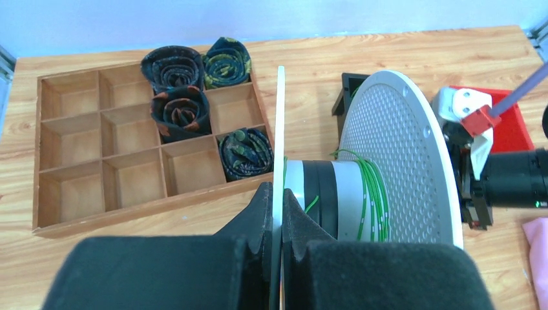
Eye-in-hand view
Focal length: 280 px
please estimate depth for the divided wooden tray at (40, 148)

0.405 metres

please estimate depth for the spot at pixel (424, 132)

0.118 metres

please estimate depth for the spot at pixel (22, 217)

0.411 metres

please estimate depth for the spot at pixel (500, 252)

0.456 metres

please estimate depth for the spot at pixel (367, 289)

0.031 metres

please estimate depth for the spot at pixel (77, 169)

0.413 metres

